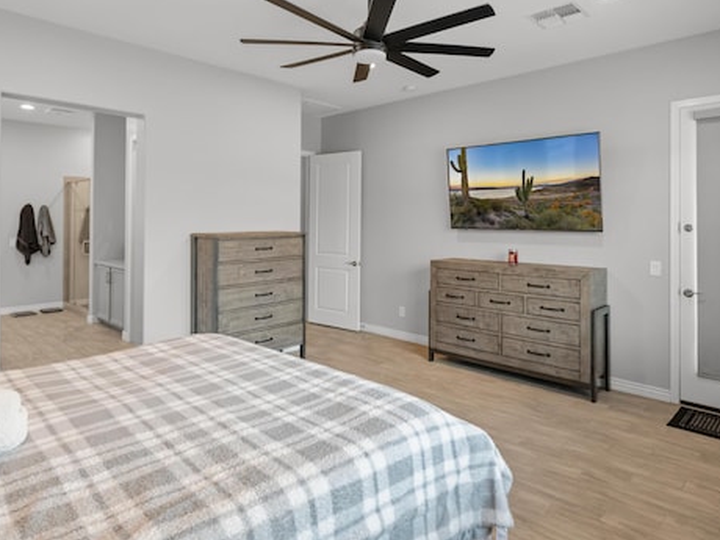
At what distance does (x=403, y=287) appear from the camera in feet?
18.7

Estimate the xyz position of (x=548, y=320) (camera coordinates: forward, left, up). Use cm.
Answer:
(409, -155, -41)

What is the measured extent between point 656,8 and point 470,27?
3.88 ft

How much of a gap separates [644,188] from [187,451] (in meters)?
3.98

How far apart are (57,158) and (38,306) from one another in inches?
85.5

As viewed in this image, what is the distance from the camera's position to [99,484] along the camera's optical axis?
4.20 feet

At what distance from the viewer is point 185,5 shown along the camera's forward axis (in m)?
3.08

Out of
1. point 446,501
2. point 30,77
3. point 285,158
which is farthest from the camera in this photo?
point 285,158

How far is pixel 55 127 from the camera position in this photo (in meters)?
6.89

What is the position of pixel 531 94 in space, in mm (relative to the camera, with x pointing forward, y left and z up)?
(4564, -1606, 1655)

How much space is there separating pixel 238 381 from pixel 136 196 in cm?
321

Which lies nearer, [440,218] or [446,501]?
[446,501]

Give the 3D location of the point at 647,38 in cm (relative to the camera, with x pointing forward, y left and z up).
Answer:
(372, -219, 177)

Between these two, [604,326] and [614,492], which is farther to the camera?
[604,326]

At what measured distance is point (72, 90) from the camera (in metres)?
3.43

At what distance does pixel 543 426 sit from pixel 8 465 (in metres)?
3.10

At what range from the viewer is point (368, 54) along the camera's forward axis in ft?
8.62

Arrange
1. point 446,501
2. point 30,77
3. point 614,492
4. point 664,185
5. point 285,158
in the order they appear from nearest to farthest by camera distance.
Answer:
point 446,501 → point 614,492 → point 30,77 → point 664,185 → point 285,158

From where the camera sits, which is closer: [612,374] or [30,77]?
[30,77]

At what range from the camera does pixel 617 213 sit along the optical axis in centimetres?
416

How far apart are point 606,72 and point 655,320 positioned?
209 cm

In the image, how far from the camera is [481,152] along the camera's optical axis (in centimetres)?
485

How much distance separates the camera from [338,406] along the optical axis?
6.01ft
